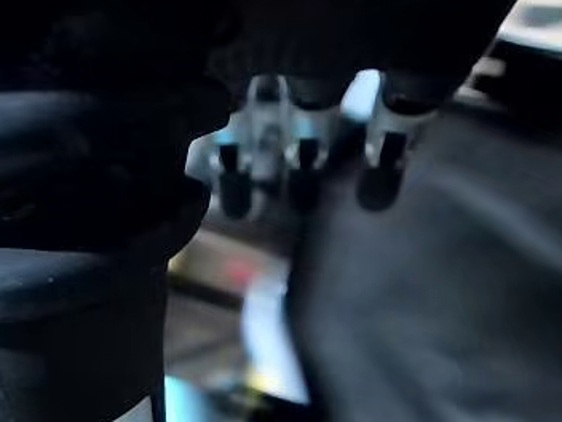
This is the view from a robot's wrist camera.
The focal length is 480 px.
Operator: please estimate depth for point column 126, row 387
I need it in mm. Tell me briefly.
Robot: 74 millimeters or so.
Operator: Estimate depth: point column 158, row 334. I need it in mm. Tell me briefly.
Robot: About 78 millimeters.
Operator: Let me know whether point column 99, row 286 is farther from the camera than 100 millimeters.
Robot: No
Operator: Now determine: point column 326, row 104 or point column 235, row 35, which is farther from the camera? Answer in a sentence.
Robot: I think point column 326, row 104.
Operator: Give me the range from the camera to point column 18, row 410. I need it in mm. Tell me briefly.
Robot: Close to 65 millimeters.
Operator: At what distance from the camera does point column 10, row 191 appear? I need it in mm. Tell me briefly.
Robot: Around 54 millimeters.
